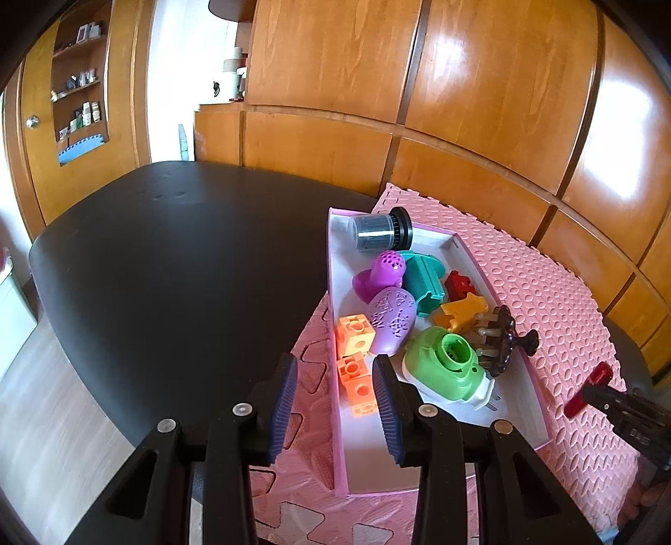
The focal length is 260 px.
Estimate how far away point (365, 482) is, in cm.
13.1
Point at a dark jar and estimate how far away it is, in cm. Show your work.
Position in the image: (378, 230)
Opposite edges: (353, 230), (412, 228)
Size in the image = sqrt((412 - 353)^2 + (230 - 228)^2) = 59 px
Physical size ≈ 6.6 cm
Distance from the camera = focal length * physical size / size in the image = 260 * 6.6 / 59 = 29.1 cm
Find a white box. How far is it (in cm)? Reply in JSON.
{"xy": [537, 406], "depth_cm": 15.8}
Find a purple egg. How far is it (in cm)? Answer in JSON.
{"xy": [392, 322], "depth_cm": 19.5}
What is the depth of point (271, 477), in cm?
12.8
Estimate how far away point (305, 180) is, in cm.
53.6
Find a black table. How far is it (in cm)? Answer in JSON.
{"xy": [168, 272], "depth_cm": 27.6}
